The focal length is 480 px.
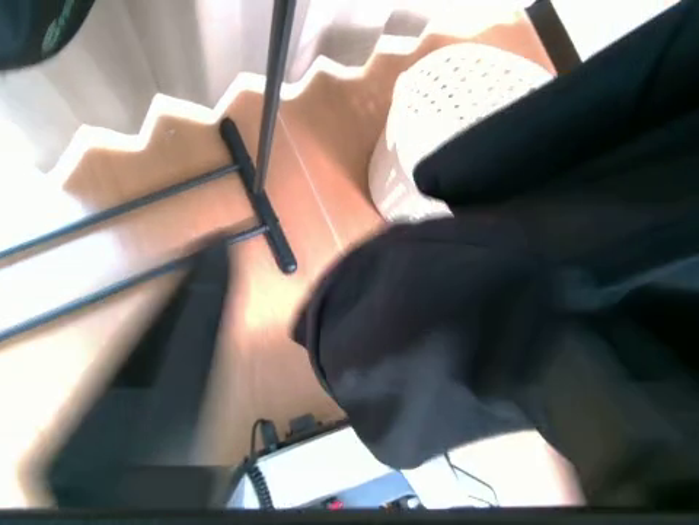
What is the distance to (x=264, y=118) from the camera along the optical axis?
75.3 centimetres

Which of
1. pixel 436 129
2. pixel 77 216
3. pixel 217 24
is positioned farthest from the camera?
pixel 436 129

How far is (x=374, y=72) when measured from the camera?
1345 mm

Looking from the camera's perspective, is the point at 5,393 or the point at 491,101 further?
the point at 491,101

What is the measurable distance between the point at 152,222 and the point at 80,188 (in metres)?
0.178

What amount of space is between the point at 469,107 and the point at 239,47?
57.7 cm

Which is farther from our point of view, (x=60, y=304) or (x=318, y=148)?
(x=318, y=148)

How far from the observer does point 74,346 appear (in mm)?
1034

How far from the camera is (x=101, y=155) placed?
112.2 cm

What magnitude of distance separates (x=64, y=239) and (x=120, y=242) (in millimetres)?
119

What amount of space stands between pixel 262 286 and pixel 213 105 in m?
0.460

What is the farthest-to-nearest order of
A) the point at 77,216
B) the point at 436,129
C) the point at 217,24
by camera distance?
the point at 436,129
the point at 77,216
the point at 217,24

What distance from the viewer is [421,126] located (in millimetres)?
1281

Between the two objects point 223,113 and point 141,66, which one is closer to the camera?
point 141,66

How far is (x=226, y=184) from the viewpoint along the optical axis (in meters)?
1.178

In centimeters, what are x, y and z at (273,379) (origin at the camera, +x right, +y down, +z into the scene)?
(-17.7, 27.3, 111.3)

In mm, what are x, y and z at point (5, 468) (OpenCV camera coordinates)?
(-705, 423, 954)

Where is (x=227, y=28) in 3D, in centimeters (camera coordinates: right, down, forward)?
(-24.8, -48.0, 97.1)

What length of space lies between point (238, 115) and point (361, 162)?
342 millimetres

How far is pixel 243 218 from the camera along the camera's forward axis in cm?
117.1

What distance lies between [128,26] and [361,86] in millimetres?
644

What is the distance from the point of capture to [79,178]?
1.099 m

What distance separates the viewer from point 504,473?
46.62 inches
